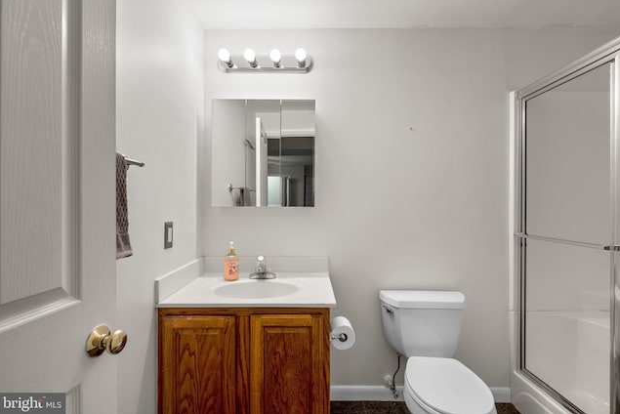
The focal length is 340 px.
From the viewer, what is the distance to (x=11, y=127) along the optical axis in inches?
19.5

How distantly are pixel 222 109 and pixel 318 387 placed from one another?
5.05 feet

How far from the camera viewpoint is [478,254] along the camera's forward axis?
2034 mm

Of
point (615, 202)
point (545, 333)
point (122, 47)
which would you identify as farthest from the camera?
point (545, 333)

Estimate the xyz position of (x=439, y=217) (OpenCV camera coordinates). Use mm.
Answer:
(785, 62, 2042)

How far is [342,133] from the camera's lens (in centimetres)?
204

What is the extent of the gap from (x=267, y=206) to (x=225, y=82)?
802 millimetres

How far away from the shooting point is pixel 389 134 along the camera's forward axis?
6.70 feet

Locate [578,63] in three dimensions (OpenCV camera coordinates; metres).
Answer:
(1.23, -0.66, 1.55)

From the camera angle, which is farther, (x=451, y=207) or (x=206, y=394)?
(x=451, y=207)

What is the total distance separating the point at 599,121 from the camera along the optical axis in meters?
1.50

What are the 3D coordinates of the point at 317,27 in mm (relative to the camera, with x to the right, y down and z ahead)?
(47, -1073, 2022)

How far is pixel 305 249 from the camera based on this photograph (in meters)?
2.05

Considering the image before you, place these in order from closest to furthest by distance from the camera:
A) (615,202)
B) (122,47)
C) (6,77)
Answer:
(6,77) < (122,47) < (615,202)

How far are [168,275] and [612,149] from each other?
6.54 feet

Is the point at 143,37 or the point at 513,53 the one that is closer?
the point at 143,37

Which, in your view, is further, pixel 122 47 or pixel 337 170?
pixel 337 170

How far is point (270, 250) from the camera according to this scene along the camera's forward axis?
2.06 metres

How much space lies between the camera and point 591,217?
156cm

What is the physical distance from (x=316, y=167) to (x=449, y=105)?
34.7 inches

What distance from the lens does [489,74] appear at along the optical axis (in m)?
2.03

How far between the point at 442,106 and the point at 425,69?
25cm

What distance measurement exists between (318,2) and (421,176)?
3.68 ft
